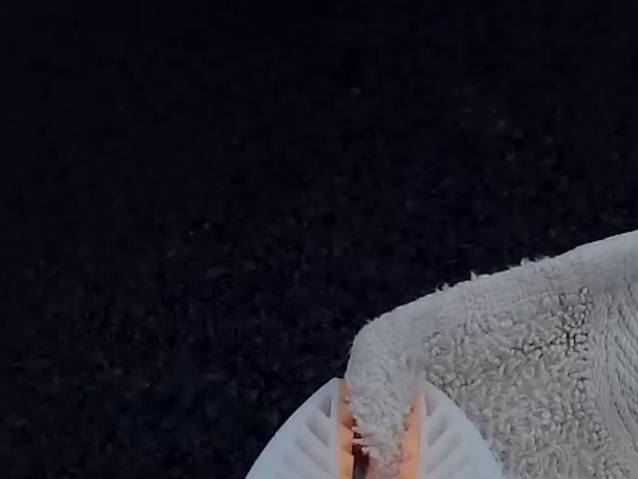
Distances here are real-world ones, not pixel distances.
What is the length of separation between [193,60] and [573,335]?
109 mm

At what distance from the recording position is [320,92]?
0.171 metres

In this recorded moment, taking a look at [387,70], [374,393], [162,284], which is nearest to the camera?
[374,393]

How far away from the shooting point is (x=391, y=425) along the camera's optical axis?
0.411ft

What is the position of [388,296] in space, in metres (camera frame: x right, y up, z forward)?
(0.013, -0.011, 0.144)

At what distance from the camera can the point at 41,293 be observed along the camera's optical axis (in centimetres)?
15.2

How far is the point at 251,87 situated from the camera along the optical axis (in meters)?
0.173

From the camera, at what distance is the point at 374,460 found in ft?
0.401

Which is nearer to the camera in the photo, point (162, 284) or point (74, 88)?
point (162, 284)

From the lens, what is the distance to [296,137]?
165 mm

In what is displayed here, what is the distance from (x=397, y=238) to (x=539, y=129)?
4.2 centimetres

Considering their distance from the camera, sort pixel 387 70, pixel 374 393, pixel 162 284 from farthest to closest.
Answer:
1. pixel 387 70
2. pixel 162 284
3. pixel 374 393

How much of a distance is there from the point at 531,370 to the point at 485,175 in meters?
0.044

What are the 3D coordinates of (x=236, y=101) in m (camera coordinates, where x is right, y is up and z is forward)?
(-0.019, 0.031, 0.172)

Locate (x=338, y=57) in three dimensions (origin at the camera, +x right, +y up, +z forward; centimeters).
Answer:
(0.4, 4.2, 17.5)

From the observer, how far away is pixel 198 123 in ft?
0.556

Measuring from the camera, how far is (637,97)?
0.163m

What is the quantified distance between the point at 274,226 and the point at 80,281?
1.67 inches

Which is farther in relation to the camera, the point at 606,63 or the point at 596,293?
the point at 606,63

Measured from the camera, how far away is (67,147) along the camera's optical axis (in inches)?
6.72

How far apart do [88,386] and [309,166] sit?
0.064 meters

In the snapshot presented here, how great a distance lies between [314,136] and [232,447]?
6.9 cm

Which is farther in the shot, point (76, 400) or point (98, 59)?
point (98, 59)
